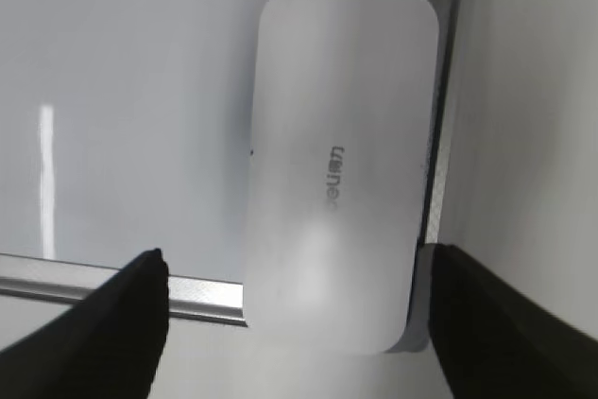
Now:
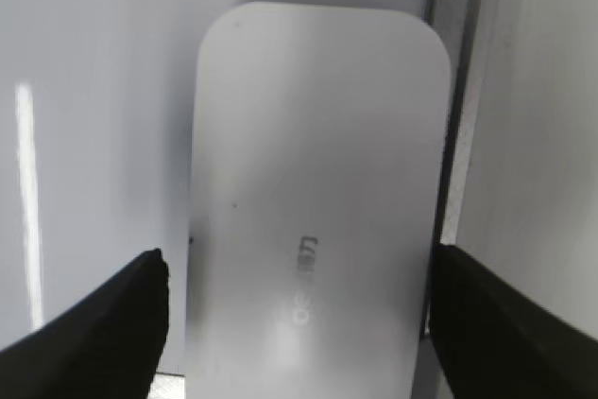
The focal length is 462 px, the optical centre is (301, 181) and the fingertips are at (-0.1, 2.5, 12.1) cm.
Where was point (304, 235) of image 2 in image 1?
[334, 146]
